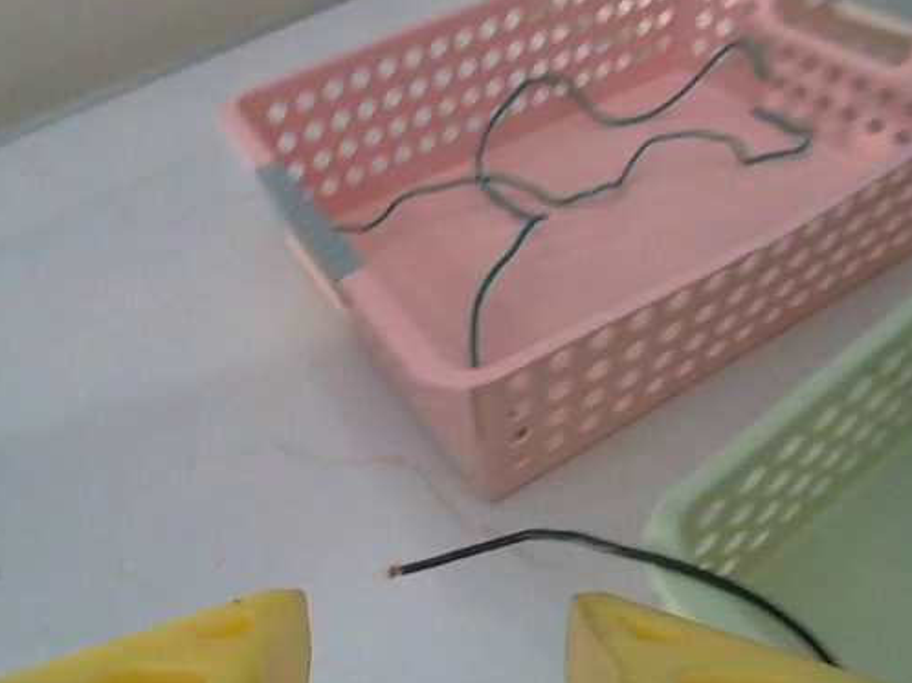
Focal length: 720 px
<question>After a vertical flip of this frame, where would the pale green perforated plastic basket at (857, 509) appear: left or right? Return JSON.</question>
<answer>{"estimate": "right"}</answer>
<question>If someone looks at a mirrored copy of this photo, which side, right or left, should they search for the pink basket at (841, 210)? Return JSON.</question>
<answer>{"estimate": "left"}</answer>
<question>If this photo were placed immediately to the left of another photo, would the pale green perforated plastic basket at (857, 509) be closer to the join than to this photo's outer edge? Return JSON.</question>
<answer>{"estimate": "yes"}</answer>
